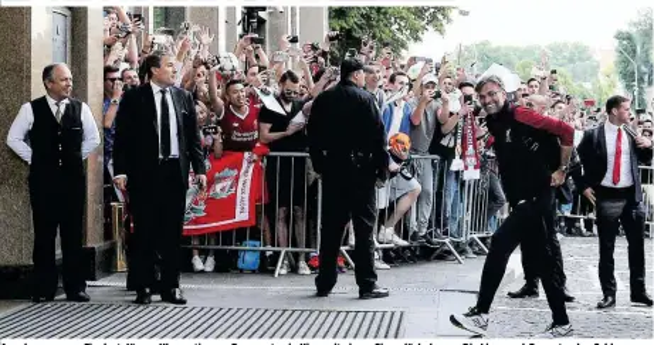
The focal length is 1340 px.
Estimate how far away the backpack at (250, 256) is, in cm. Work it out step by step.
Edges: (248, 239), (248, 271)
Real size ~ 31.1 cm
Apparent size = 271 - 239 = 32 px
Depth = focal length * real size / apparent size = 1340 * 31.1 / 32 = 1302.3 cm
